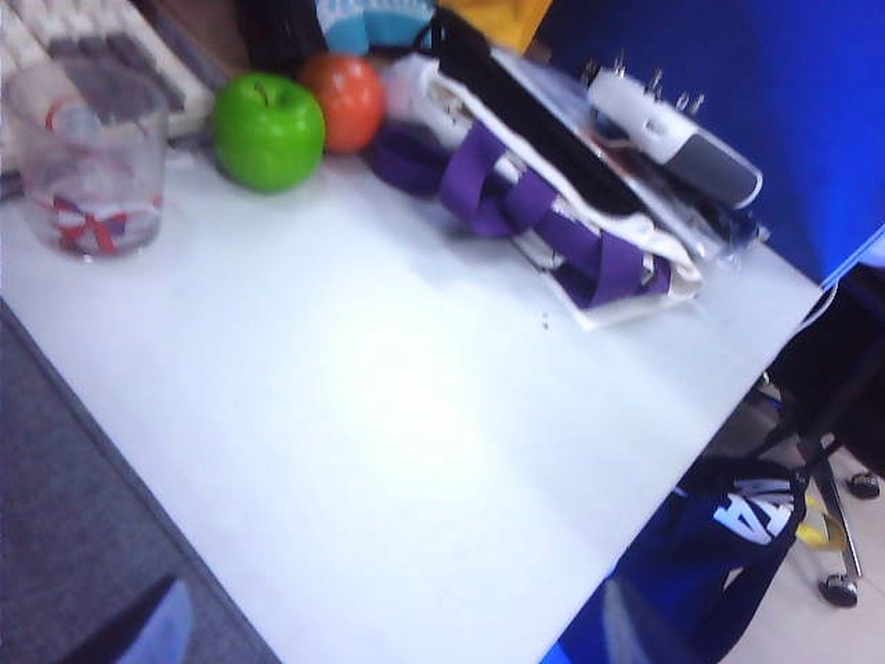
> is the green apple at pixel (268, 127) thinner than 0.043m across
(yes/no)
No
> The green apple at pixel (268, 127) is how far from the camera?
17.0in
